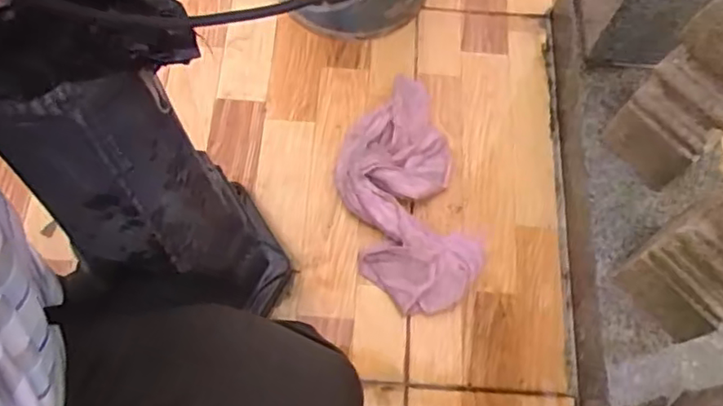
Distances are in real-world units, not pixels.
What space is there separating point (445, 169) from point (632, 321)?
31.7 cm

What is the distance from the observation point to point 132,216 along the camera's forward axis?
0.497 metres

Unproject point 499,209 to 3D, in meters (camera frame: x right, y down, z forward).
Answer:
(0.198, 0.009, 0.915)

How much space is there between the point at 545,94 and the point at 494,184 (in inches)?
6.88

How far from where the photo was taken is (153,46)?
1.147 ft

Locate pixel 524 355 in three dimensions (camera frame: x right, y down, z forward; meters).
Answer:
(0.210, 0.198, 0.828)

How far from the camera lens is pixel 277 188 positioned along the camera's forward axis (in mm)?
914

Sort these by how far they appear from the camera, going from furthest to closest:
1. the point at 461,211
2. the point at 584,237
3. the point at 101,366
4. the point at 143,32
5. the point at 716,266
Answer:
the point at 461,211, the point at 584,237, the point at 716,266, the point at 101,366, the point at 143,32

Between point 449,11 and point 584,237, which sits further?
point 449,11

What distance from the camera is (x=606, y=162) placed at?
84.8 cm

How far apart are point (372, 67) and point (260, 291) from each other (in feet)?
1.283

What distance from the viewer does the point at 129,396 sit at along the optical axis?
53.3 centimetres

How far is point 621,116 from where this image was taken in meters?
0.801

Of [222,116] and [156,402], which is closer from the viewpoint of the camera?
[156,402]

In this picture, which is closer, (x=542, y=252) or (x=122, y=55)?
(x=122, y=55)

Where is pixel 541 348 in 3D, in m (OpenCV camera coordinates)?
(0.234, 0.189, 0.832)

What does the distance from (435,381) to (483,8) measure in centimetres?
60.8

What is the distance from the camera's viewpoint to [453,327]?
2.744 ft

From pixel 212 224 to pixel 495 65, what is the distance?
0.573m

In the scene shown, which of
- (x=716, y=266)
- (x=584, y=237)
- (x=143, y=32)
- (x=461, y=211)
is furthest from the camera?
(x=461, y=211)

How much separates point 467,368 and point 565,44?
546 millimetres

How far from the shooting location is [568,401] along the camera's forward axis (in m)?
0.813

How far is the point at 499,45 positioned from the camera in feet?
3.349
